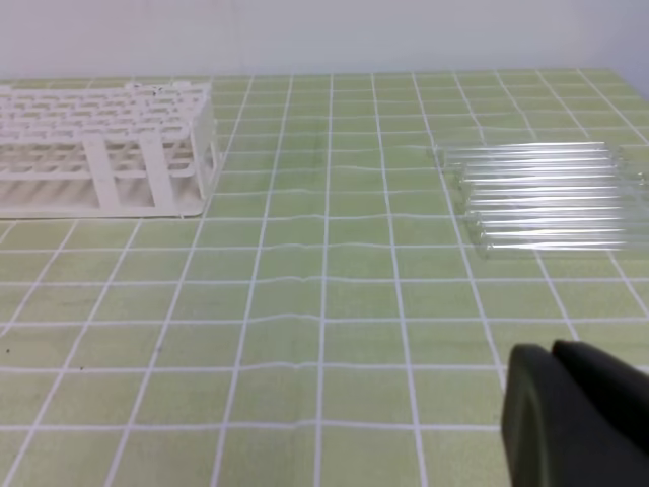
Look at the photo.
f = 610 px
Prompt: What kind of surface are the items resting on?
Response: They are on a flat green surface marked with a grid of pale lines.

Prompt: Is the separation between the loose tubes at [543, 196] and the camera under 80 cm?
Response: yes

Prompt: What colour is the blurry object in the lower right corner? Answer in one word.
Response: Black

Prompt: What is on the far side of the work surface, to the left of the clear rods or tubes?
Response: A white slotted rack

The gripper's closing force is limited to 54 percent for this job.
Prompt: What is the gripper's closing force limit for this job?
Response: The closing force is limited to 54 percent.

